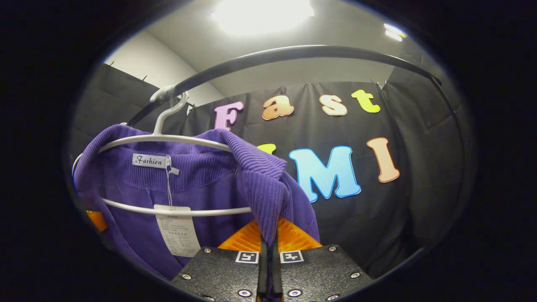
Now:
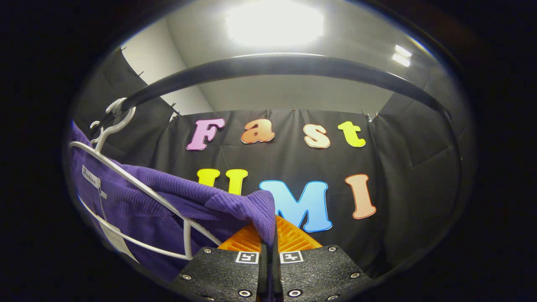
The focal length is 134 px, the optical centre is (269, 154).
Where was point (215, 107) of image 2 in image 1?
[227, 94]
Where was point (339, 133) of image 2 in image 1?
[354, 101]
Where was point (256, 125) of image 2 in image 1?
[274, 101]
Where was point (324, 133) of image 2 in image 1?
[340, 102]
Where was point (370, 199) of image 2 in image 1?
[393, 162]
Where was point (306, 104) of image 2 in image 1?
[316, 78]
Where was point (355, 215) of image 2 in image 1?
[380, 179]
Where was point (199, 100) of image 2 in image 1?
[210, 91]
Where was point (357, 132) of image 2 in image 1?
[371, 99]
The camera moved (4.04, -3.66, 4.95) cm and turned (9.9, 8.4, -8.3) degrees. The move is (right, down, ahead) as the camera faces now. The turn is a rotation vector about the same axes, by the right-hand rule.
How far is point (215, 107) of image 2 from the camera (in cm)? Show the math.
In image 1: (227, 94)
Lens distortion: too large to triangulate
Depth by eye ≈ 261.9 cm
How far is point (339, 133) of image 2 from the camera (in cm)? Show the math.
In image 1: (354, 101)
Lens distortion: too large to triangulate
Depth by eye ≈ 81.8 cm
